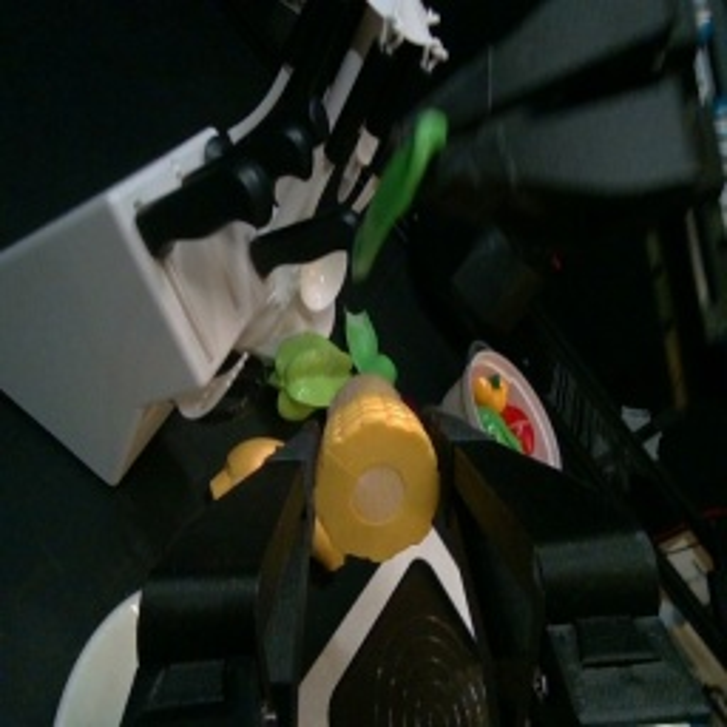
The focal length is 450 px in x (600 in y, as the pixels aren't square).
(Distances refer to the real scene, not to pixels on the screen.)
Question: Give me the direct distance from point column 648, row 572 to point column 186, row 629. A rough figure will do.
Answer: 74 mm

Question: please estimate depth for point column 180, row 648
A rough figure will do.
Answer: 69 mm

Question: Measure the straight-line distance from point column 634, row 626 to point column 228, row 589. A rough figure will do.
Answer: 65 mm

